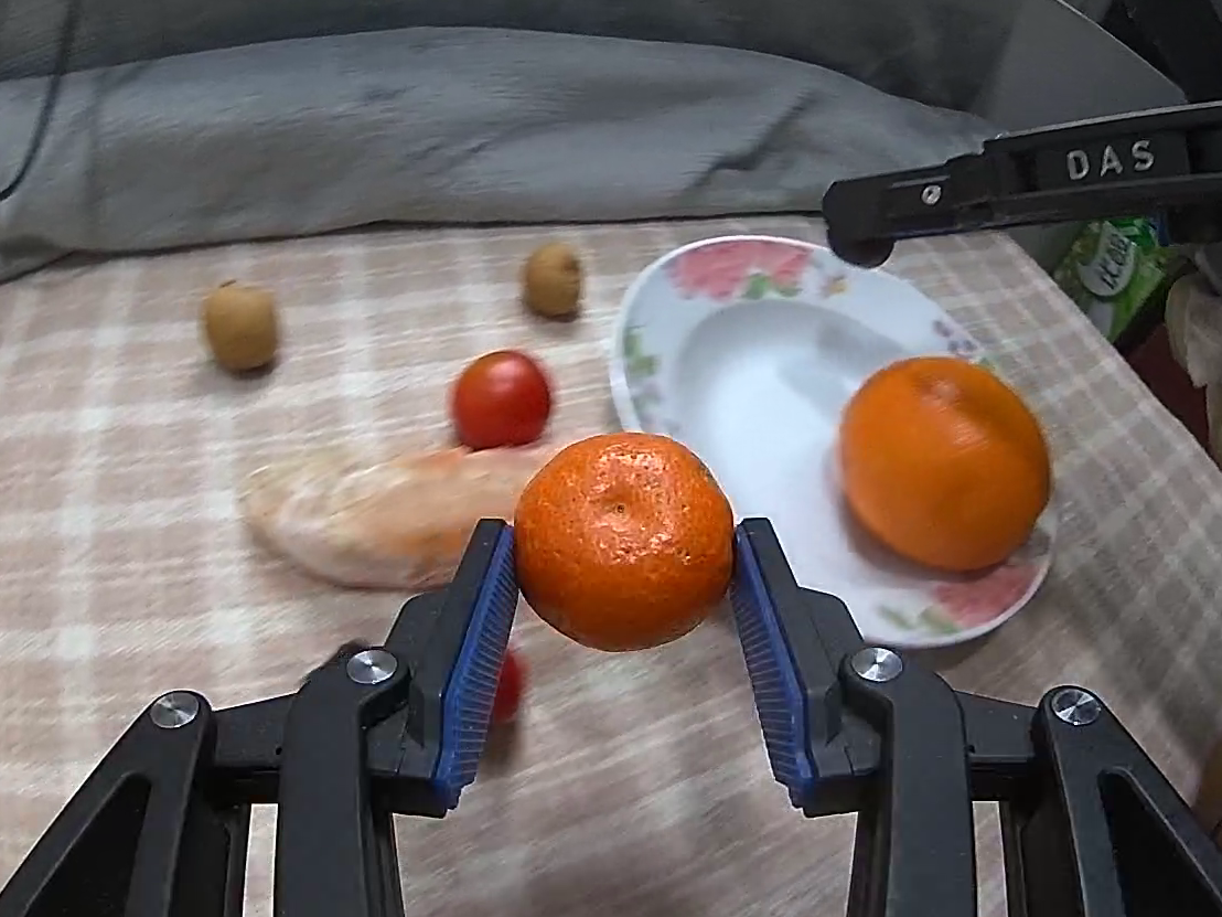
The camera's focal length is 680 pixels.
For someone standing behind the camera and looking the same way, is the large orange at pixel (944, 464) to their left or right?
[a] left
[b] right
b
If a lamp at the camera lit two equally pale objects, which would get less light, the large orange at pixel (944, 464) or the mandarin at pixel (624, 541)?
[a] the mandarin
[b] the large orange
b
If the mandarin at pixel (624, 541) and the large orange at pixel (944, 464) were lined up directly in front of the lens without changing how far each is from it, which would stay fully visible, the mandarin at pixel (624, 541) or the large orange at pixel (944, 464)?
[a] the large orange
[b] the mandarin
b
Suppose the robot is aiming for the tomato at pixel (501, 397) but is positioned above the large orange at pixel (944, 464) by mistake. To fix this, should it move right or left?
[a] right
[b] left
b
